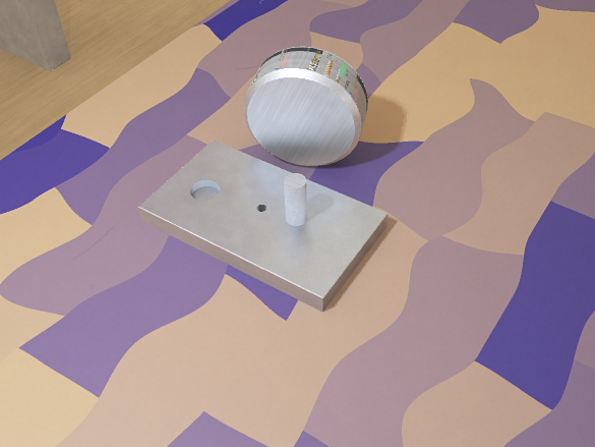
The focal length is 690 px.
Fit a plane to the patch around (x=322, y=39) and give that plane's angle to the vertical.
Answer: 90°
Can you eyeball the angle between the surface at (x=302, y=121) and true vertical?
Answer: 0°
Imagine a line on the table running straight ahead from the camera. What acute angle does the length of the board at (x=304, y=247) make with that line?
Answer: 56°
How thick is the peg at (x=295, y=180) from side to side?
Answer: 0.014 m
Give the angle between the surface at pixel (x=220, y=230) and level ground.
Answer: 0°
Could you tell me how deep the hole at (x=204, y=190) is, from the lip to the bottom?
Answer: 0.006 m
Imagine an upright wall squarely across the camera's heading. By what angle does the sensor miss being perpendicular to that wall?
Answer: 43°
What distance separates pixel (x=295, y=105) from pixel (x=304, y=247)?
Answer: 0.101 m
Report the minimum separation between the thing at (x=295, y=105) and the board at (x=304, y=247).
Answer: 0.010 m
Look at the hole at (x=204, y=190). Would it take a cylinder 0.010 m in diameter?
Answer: yes
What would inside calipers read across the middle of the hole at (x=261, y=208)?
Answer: 0.007 m
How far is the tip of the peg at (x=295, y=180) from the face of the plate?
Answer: 0.034 m
